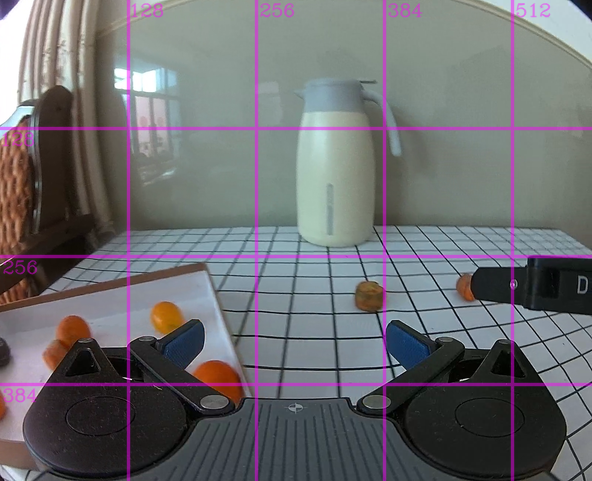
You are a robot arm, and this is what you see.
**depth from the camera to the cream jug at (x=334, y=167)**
39.2 cm

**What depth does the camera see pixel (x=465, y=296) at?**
28.5 cm

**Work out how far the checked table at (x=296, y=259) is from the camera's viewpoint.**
41.3 cm

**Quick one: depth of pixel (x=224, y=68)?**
45.1 cm

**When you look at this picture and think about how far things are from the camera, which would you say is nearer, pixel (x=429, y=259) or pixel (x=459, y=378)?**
pixel (x=459, y=378)

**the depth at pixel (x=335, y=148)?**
38.3 cm

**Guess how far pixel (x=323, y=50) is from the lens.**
42.6 cm

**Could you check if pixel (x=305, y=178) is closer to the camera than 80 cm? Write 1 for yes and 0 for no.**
1

